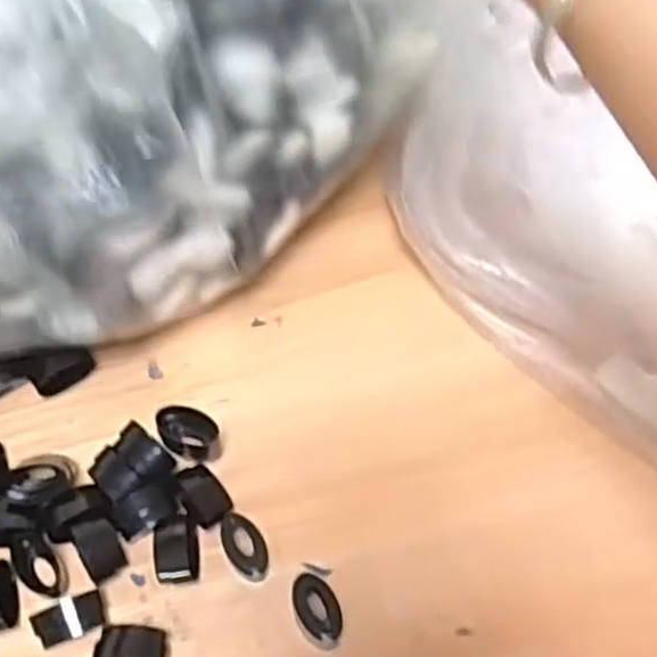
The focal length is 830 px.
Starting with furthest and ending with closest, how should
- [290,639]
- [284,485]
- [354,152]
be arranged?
[354,152] > [284,485] > [290,639]

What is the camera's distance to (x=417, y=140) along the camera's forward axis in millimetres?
475

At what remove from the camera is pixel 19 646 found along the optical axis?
0.379m

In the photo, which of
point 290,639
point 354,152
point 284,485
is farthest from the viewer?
point 354,152

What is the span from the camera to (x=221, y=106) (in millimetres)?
432

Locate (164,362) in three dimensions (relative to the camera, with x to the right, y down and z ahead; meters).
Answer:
(-0.092, 0.019, 0.463)

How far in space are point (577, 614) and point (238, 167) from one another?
27.6 cm

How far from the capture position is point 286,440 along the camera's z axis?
0.439 m

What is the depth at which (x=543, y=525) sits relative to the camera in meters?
0.419

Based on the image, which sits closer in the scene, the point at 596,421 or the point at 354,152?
the point at 596,421

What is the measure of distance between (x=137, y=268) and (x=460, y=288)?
0.176m

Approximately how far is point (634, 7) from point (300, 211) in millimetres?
223

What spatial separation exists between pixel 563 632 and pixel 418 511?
0.287 ft

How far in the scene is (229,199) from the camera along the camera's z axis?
426 mm

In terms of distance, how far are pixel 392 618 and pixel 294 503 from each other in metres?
0.075

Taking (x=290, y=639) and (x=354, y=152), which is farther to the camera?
(x=354, y=152)

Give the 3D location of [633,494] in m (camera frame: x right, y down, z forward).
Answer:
(0.155, 0.085, 0.426)

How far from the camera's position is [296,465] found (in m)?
0.433

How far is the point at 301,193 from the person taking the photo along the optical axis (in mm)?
447

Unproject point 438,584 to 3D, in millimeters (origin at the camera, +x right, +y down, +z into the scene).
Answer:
(54, 125, 399)

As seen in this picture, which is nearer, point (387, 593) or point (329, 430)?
point (387, 593)

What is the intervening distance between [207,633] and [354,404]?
0.142 metres

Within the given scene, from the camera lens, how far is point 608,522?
0.419 metres
